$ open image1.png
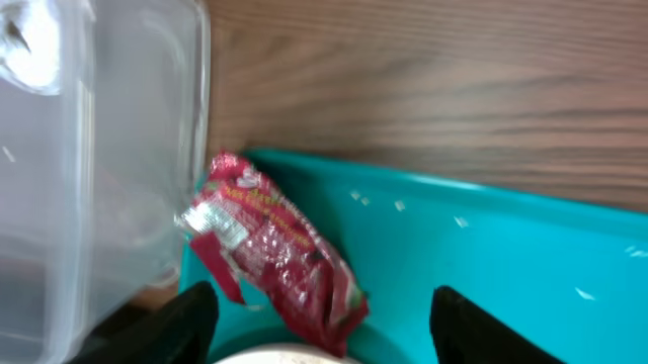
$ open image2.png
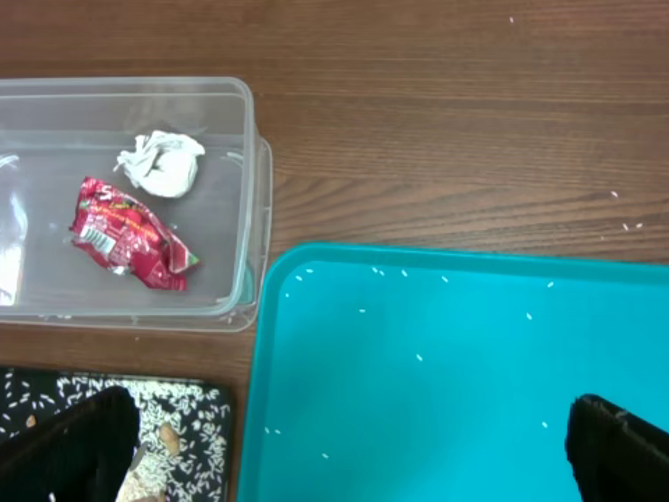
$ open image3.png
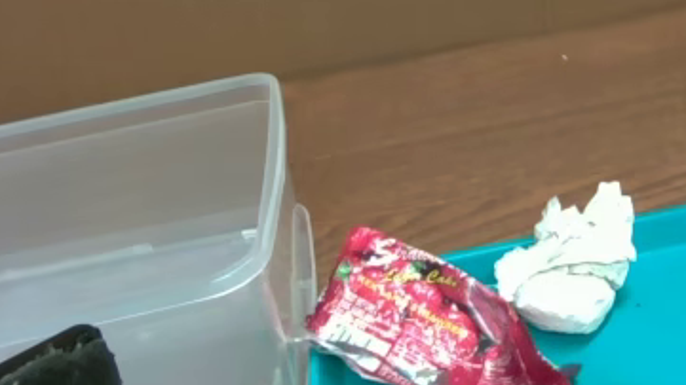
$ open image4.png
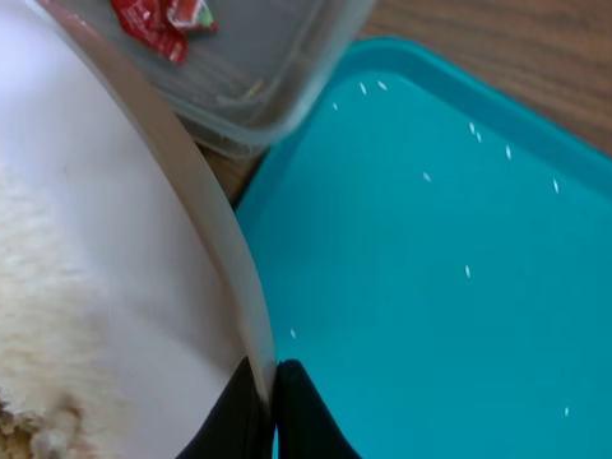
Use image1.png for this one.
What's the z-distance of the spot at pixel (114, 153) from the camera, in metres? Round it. 0.22
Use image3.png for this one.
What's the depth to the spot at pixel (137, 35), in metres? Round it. 0.61
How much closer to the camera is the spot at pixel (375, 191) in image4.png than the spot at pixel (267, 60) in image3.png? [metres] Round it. 0.36
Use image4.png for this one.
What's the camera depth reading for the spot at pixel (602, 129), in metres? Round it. 0.27
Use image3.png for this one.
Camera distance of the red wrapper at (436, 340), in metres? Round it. 0.28
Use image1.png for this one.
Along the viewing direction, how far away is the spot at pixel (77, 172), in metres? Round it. 0.11
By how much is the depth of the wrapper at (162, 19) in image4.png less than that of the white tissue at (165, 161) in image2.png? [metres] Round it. 0.20
